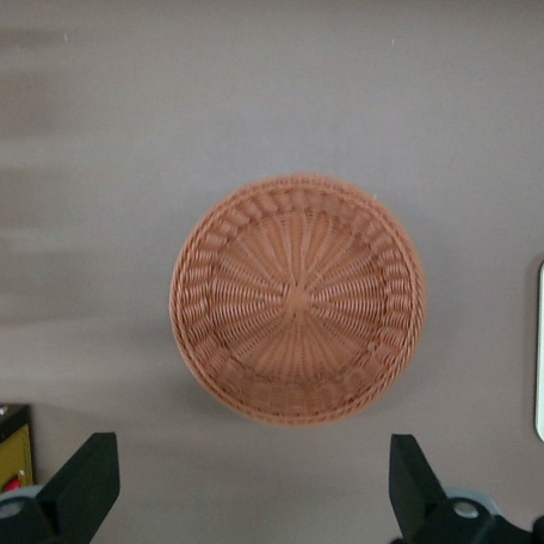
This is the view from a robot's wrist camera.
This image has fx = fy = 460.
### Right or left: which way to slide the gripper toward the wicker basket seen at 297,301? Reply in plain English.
Right, I think.

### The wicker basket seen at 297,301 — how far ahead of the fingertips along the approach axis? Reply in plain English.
About 40.8 cm, forward only.

